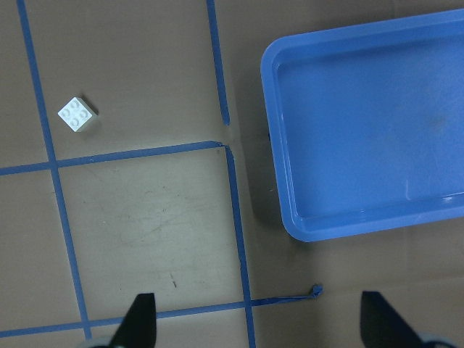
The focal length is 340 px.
Input: How far is the fingertip position from the tray near (370, 130)?
A. 0.596 m
B. 0.367 m
C. 0.225 m
D. 0.969 m
Output: B
